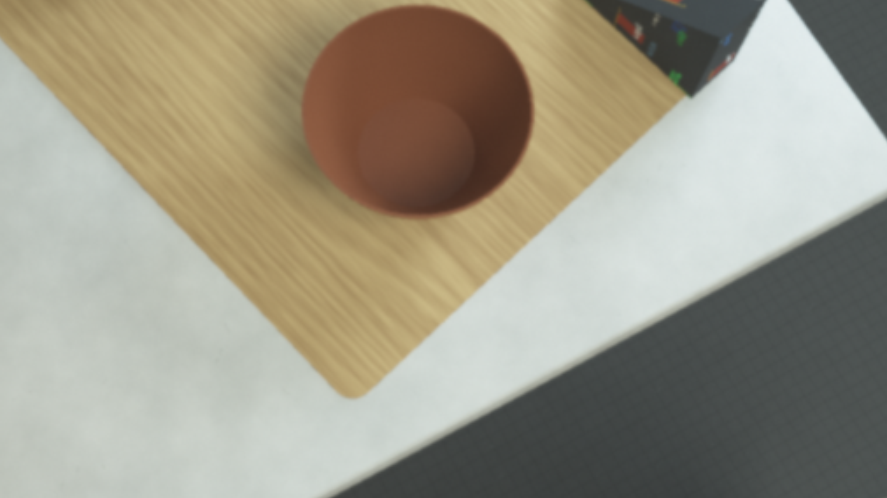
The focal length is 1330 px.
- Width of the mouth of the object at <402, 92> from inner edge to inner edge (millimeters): 138
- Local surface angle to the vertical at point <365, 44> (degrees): 21
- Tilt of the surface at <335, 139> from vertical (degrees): 26
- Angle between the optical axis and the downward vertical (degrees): 18
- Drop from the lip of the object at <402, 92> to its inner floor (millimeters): 71
